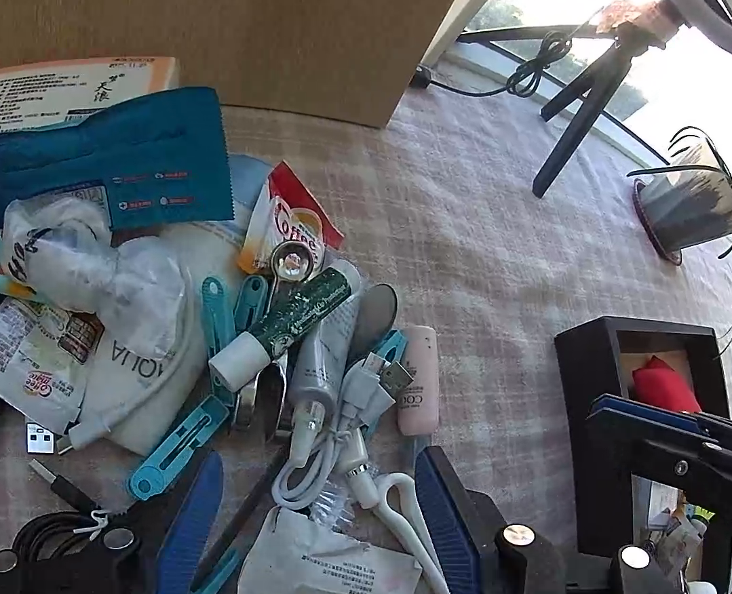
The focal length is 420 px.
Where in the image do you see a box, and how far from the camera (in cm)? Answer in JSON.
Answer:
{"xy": [57, 93], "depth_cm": 13.8}

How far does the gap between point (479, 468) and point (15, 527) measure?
0.780ft

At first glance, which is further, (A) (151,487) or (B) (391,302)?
(B) (391,302)

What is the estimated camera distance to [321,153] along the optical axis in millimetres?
250

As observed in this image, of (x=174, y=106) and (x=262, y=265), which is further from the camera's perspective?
(x=262, y=265)

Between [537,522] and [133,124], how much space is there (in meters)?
0.30

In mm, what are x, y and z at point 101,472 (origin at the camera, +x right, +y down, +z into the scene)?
(-108, 70, 135)

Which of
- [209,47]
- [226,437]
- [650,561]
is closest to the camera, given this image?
[650,561]

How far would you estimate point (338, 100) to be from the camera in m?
0.25

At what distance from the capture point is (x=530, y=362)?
262mm

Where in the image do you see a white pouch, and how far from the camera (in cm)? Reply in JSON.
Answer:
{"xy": [321, 591], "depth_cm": 13.4}

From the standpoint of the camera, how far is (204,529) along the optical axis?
8.7 centimetres

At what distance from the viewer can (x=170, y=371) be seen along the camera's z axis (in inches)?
5.65

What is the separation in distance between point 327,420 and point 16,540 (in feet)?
0.47

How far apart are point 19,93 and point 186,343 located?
153 mm

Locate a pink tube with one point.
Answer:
(420, 381)

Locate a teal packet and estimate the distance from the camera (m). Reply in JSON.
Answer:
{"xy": [91, 171], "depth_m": 0.132}

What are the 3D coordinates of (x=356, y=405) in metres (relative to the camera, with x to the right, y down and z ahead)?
(-0.004, 0.044, 0.165)

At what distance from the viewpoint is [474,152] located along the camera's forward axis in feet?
1.06

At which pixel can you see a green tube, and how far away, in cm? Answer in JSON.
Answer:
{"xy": [291, 317], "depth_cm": 15.3}

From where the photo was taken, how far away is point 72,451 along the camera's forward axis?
0.13 meters

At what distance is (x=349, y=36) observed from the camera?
0.21 meters

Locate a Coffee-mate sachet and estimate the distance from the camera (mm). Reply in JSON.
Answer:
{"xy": [291, 225], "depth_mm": 196}
